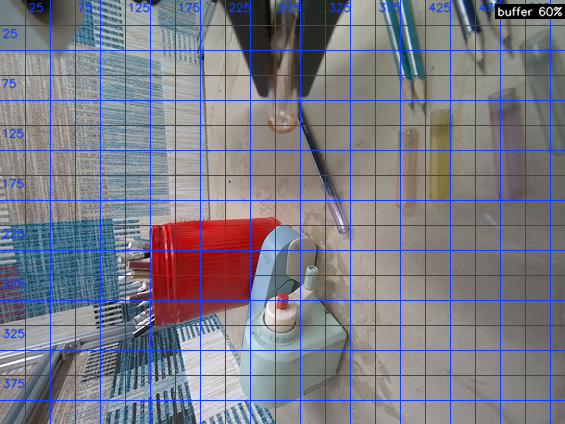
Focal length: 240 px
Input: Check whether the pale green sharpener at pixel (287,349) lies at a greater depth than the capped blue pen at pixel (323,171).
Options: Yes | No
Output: No
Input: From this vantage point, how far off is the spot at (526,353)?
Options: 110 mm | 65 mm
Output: 110 mm
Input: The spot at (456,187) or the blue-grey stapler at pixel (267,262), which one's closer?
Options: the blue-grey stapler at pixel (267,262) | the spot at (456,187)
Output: the spot at (456,187)
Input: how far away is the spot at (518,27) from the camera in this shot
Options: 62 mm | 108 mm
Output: 108 mm
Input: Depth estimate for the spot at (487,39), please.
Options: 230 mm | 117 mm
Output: 117 mm
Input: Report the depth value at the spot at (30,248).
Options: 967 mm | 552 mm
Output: 552 mm
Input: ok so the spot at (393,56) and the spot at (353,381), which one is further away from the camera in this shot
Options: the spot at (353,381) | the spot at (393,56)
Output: the spot at (353,381)
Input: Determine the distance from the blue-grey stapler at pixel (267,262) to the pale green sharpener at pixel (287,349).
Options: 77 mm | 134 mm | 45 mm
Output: 77 mm
